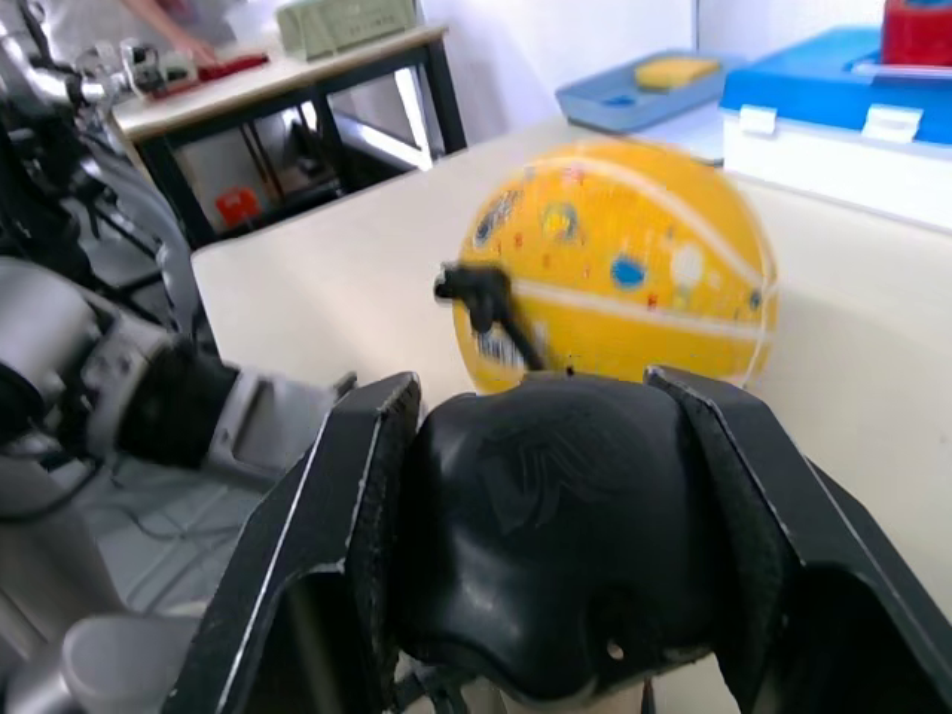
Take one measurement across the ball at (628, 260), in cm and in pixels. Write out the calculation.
Real size ≈ 14.8 cm
Opposite edges: (461, 252), (773, 268)
Size in the image = sqrt((773 - 461)^2 + (268 - 252)^2) = 312 px
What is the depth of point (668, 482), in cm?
7.0
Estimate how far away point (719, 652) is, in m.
0.069
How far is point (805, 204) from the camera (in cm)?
52.7
